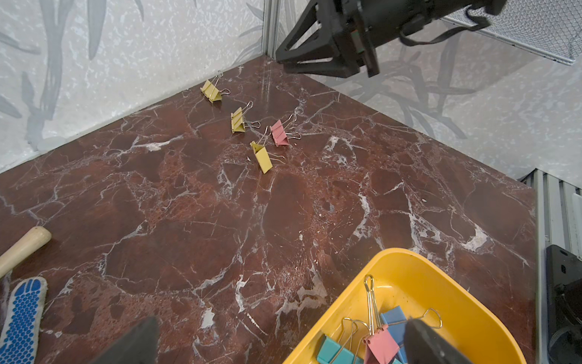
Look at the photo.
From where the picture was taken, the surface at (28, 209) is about 31.9 cm away.
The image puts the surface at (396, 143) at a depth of 55.8 cm.
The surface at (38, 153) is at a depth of 39.8 cm.
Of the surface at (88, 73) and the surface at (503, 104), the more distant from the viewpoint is the surface at (503, 104).
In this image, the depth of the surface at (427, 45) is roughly 57.9 cm.
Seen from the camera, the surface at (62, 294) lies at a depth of 26.4 cm.
